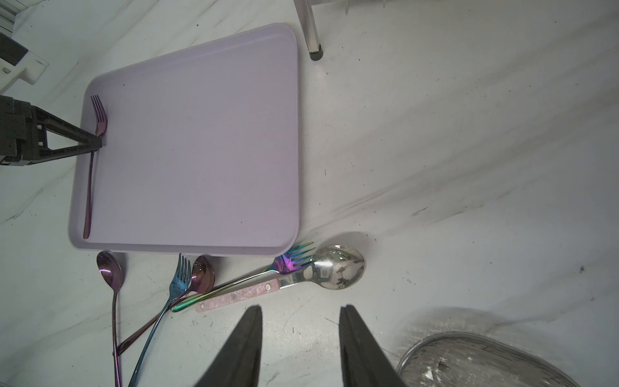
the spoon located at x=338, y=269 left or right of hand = Right.
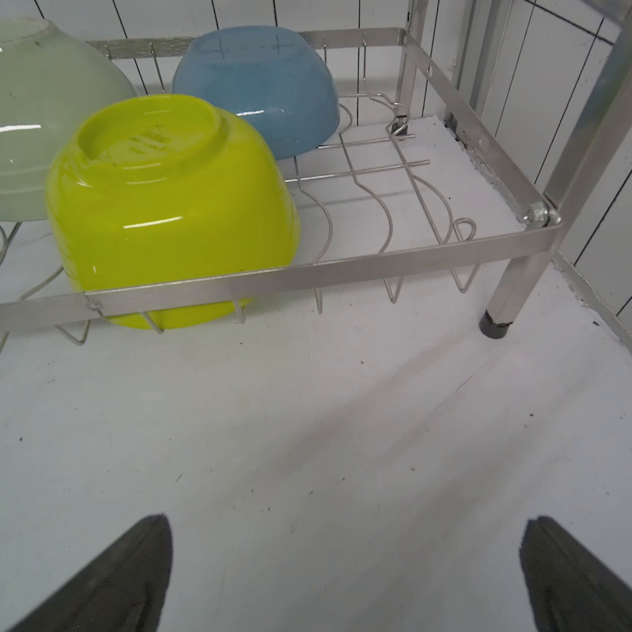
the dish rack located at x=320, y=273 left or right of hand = Left.
